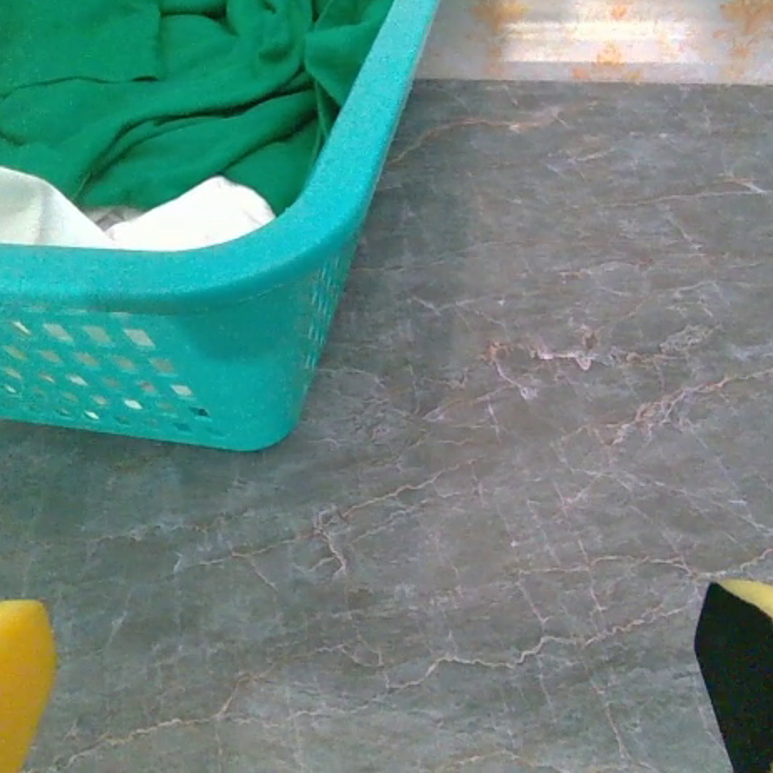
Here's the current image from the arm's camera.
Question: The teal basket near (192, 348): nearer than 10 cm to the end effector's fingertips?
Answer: Yes.

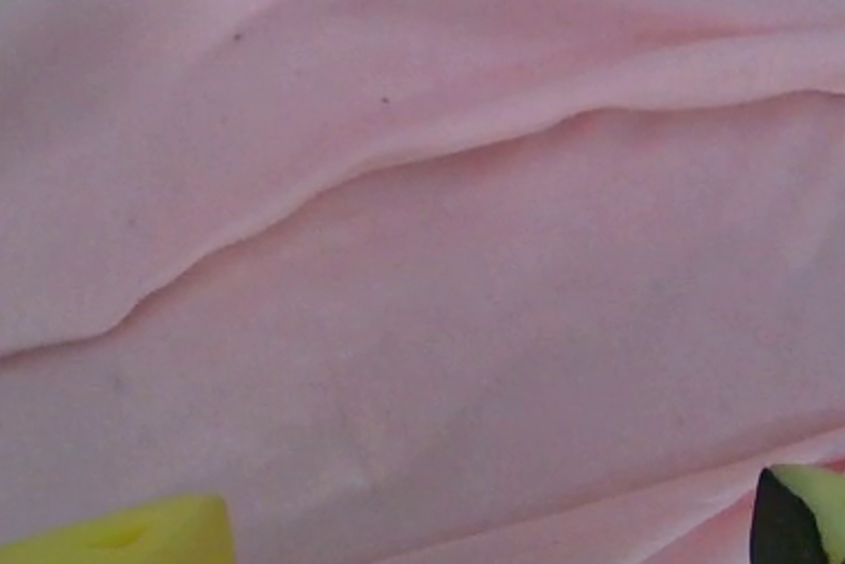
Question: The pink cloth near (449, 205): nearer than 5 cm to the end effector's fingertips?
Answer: No.

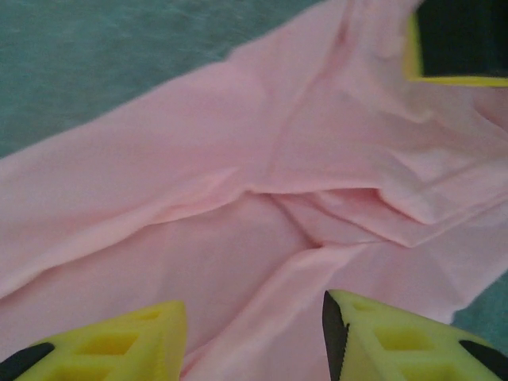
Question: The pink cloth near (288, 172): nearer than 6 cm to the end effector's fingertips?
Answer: No.

